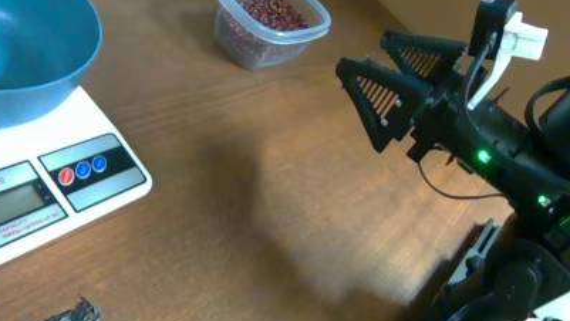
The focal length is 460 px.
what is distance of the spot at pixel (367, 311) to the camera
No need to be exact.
45cm from the camera.
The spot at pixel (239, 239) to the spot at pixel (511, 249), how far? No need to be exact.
About 24cm, straight-line.
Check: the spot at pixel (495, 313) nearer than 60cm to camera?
yes
